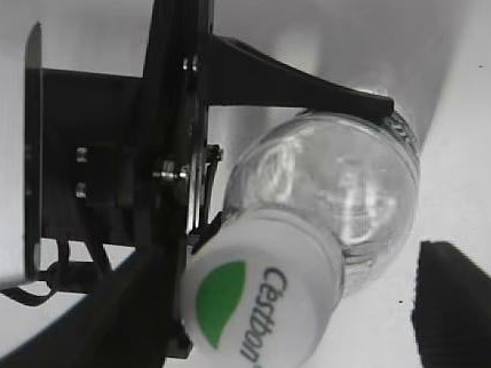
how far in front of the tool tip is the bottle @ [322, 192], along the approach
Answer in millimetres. 32 millimetres
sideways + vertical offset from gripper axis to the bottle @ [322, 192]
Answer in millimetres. right: 9 millimetres; up: 6 millimetres
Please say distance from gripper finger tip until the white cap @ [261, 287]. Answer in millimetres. 23 millimetres
